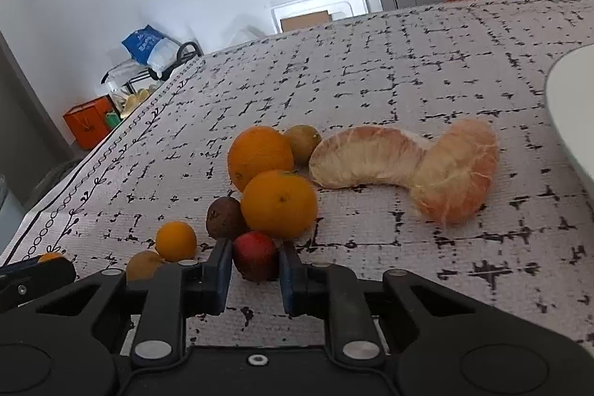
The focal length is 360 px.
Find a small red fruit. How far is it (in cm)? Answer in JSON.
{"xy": [254, 251], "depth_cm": 12.6}
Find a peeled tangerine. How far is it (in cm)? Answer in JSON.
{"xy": [452, 180], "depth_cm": 14.3}
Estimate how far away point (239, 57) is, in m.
0.467
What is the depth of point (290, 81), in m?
0.340
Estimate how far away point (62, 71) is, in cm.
224.0
